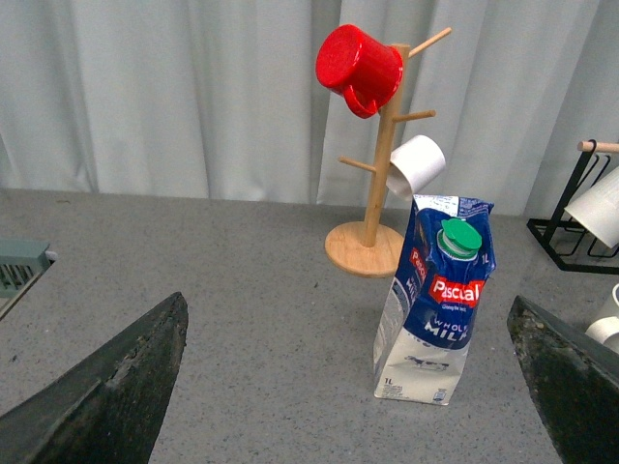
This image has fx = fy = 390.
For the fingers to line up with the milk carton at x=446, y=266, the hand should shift 92mm right.
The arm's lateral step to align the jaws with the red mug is 42mm right.
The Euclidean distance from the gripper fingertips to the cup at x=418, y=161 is 444mm.
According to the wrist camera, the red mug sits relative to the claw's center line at 21mm up.
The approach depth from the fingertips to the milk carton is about 158mm.
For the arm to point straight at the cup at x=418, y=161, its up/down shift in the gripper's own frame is 100mm down.
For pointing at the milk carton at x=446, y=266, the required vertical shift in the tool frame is down.
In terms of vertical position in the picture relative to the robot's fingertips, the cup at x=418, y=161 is further up.
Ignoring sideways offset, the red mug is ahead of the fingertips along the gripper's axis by 340mm.
